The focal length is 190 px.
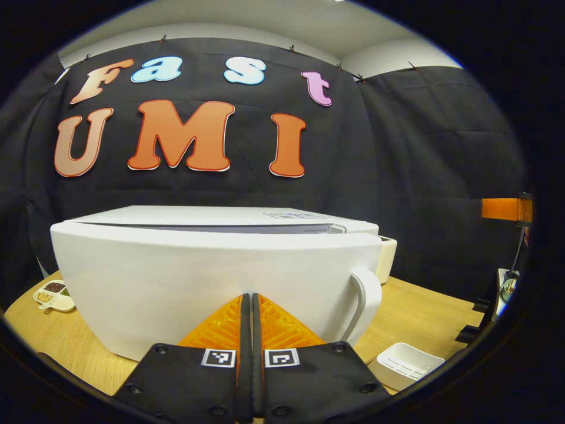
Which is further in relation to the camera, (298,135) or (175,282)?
(298,135)

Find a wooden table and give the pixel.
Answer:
(418, 312)

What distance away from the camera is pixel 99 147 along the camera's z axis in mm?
390

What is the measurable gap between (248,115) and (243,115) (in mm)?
17

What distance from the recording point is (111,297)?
96 mm

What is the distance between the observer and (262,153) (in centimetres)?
67.2

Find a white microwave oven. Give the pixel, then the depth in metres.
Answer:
(200, 277), 0.122 metres

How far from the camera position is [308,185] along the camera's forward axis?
77.6 cm

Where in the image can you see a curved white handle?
[364,300]

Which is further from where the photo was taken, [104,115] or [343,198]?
[343,198]

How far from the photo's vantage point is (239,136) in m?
0.627

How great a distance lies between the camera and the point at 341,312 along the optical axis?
0.538 feet

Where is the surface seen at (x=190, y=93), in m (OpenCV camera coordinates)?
(-0.321, -0.523, 0.523)

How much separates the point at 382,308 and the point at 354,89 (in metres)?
1.180

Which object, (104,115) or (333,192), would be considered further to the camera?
(333,192)

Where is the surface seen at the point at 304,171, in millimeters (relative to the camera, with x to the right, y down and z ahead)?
(95, -188, 762)

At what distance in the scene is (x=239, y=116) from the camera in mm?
616

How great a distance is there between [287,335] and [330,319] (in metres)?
0.099

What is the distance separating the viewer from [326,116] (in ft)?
2.624

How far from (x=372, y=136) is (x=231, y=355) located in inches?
44.95
